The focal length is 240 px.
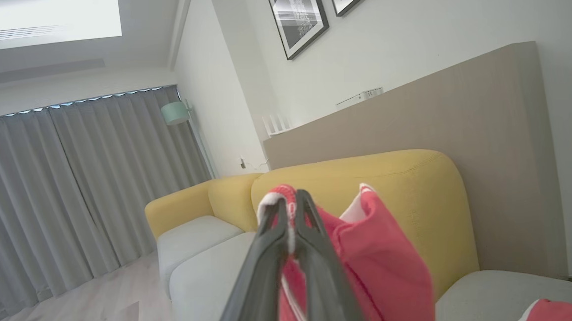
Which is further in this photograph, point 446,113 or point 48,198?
point 48,198

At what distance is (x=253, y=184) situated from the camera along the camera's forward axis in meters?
1.58

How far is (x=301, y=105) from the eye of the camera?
1793 millimetres

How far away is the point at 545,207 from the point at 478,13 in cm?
67.2

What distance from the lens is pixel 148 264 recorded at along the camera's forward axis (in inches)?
104.63

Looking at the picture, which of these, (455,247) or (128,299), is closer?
(455,247)

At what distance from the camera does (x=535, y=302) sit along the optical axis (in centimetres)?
38.5

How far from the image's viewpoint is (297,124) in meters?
1.89

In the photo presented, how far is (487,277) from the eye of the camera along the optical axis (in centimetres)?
55.1

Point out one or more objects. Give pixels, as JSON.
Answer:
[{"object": "garment", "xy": [369, 254]}]

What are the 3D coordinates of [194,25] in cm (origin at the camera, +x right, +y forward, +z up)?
(-85.0, 231.7, 126.3)

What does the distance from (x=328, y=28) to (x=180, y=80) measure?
8.484 feet

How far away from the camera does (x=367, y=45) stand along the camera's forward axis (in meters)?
1.22

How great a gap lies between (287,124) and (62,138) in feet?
9.19

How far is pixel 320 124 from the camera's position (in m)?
1.29

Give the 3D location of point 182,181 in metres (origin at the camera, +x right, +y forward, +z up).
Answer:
(-1.483, 3.478, -0.309)

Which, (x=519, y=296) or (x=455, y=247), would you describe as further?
(x=455, y=247)

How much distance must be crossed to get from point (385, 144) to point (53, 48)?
321.0 centimetres
